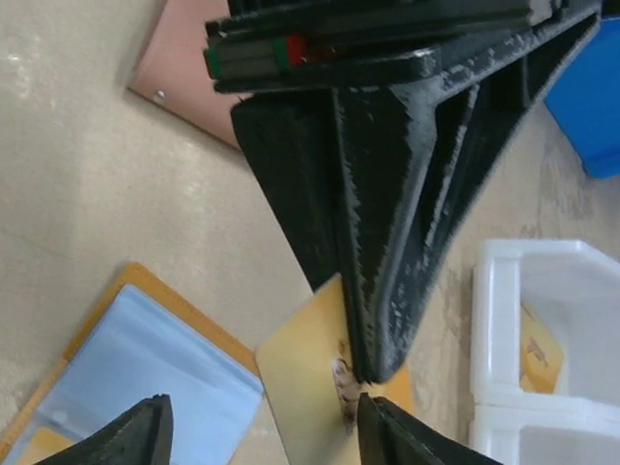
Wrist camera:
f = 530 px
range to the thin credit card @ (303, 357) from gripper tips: 0.03 m.
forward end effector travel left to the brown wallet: 0.20 m.
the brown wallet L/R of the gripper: Left.
